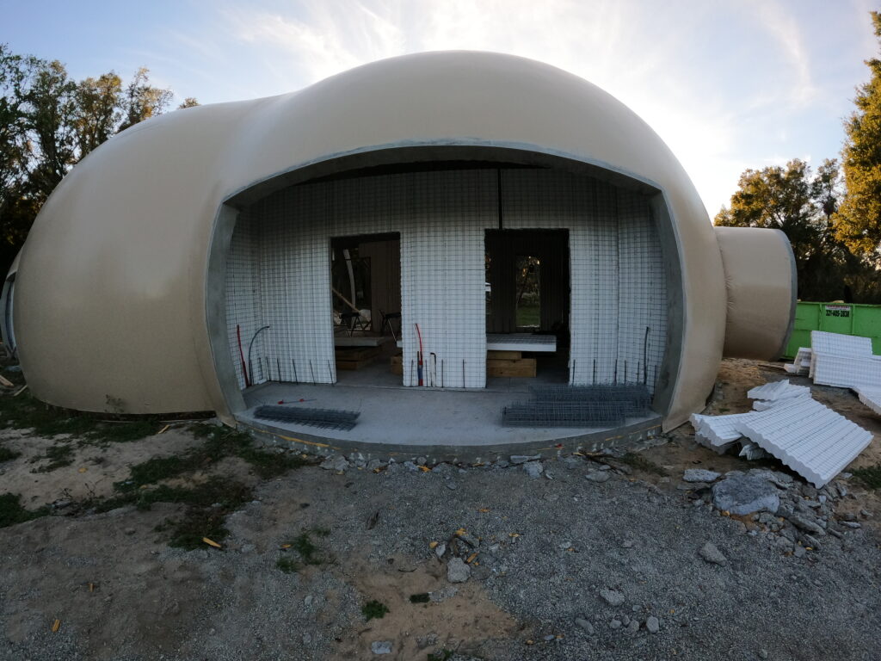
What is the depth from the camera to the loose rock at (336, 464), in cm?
464.1
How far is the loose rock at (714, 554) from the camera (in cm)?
303.7
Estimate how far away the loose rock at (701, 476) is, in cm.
410.5
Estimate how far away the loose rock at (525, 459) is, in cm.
452.5
